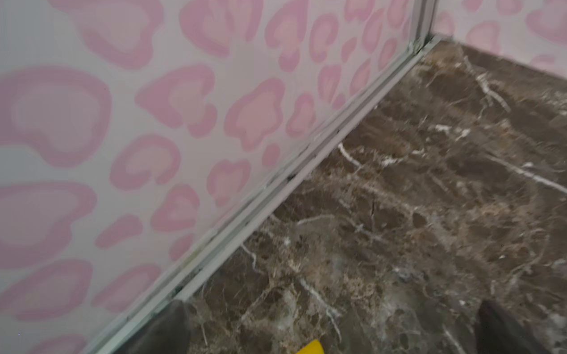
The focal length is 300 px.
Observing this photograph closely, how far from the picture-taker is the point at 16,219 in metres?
0.247

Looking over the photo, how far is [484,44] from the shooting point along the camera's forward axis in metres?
0.460

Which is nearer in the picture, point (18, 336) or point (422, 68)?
point (18, 336)

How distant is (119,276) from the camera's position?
336 mm

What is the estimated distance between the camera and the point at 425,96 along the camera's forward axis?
15.87 inches

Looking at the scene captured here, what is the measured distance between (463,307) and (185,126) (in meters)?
0.296

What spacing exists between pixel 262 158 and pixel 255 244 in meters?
0.116

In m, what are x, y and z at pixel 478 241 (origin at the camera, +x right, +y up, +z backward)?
(0.193, -0.060, -0.278)

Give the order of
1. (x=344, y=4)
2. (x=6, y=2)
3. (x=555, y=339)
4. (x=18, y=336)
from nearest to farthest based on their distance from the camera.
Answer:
(x=6, y=2) < (x=555, y=339) < (x=18, y=336) < (x=344, y=4)

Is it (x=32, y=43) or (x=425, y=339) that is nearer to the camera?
(x=32, y=43)

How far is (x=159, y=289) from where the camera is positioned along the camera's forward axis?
13.65 inches

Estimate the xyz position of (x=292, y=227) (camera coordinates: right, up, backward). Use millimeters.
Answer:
(12, -49, -329)

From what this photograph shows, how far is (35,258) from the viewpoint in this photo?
0.889ft

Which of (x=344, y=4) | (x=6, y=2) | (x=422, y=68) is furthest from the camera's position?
(x=422, y=68)

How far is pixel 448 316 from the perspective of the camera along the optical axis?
9.88 inches

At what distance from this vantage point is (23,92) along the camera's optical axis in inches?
8.26

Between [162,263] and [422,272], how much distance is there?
0.913 ft

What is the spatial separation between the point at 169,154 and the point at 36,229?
105 millimetres

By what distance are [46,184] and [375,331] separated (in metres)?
0.275

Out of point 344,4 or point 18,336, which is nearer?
point 18,336

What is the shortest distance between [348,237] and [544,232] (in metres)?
0.196

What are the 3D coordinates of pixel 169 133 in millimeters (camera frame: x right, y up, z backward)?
(-102, 39, -293)

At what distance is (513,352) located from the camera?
70mm
